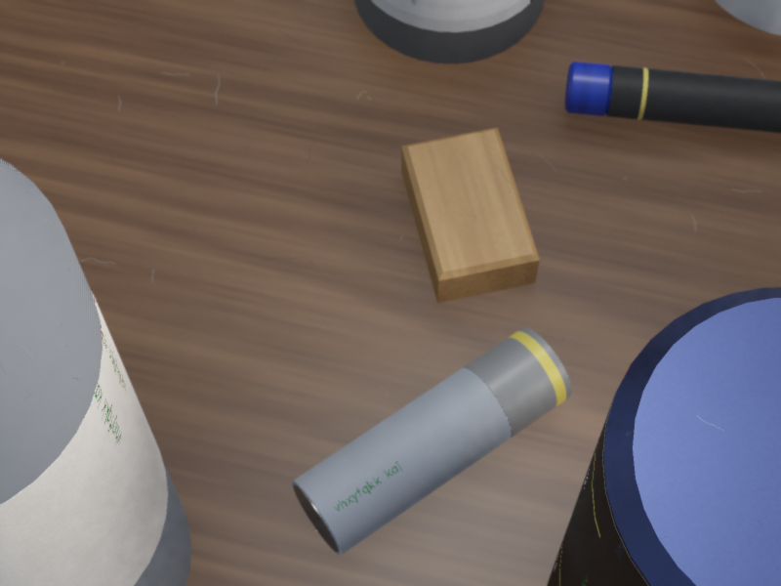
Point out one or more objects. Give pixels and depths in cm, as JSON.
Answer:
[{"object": "block", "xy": [469, 215], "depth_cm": 36.2}]

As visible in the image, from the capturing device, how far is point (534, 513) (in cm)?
34.1

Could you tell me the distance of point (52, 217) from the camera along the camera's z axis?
21.7 cm

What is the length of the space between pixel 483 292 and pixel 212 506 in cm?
9.0

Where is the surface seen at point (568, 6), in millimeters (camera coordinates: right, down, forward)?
(53, -85, 413)

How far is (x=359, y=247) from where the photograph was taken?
375 mm

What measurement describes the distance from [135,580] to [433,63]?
0.182 m

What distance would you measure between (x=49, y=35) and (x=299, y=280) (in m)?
0.112

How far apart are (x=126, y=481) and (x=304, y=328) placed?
0.110 metres

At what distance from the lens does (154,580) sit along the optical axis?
30.4 cm

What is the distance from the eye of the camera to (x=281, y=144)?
1.282 feet

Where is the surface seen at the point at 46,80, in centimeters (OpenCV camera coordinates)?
(-10.0, -6.1, 40.1)

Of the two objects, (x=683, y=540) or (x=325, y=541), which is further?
(x=325, y=541)

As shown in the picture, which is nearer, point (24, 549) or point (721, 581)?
point (721, 581)

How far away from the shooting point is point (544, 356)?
13.27 inches

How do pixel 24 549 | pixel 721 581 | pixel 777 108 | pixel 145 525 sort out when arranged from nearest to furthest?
pixel 721 581
pixel 24 549
pixel 145 525
pixel 777 108

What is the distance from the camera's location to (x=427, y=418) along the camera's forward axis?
33.0 cm

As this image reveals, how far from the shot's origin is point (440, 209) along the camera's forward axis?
0.362 m
